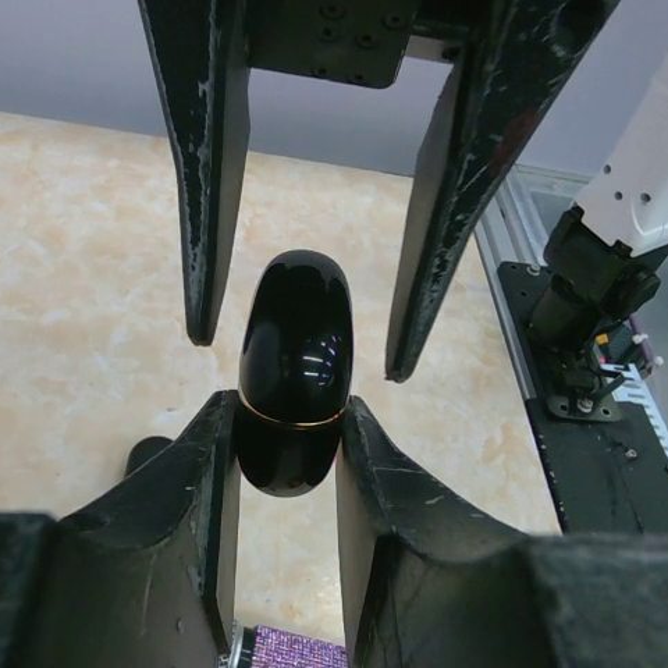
> Report the longest visible dimension of the small black earbud.
A. 1.1 centimetres B. 5.3 centimetres C. 11.6 centimetres D. 2.4 centimetres
B. 5.3 centimetres
> With the gripper opened to 0.91 centimetres, will the small black earbud fit between the fingers?
A. No B. Yes
A. No
> How far does the camera sit from the small black earbud?
A. 12.1 centimetres B. 19.5 centimetres
A. 12.1 centimetres
